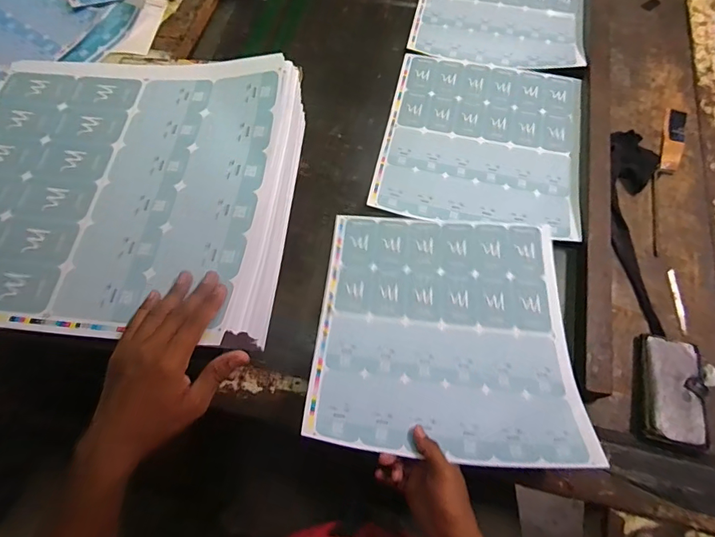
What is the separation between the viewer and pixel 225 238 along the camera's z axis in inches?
18.36

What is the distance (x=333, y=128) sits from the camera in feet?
2.79

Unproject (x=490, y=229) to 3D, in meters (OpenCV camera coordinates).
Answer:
(0.227, -0.067, 0.746)

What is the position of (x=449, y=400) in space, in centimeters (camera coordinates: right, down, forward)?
(12.1, 17.4, 57.5)

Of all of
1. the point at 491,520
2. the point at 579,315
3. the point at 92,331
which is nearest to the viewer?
the point at 92,331

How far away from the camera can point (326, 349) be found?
2.003ft

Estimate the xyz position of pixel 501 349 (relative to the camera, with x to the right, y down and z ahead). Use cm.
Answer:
(21.0, 11.8, 63.7)

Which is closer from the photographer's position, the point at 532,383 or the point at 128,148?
the point at 128,148

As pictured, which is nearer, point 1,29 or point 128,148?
point 128,148

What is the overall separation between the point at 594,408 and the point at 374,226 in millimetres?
439

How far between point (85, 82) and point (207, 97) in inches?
6.87

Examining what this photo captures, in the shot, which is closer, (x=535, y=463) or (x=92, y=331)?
(x=92, y=331)

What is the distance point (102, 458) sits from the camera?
367 mm

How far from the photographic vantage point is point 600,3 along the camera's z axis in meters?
0.99

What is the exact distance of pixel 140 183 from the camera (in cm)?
50.1

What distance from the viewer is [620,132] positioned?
807 millimetres

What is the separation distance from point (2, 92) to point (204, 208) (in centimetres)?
35.9

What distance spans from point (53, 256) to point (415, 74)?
2.407 feet

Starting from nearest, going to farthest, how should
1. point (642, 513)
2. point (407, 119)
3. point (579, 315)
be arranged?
point (642, 513) → point (579, 315) → point (407, 119)

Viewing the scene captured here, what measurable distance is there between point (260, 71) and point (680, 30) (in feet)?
3.17

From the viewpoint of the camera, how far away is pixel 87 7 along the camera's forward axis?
0.83m

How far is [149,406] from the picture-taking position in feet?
1.22
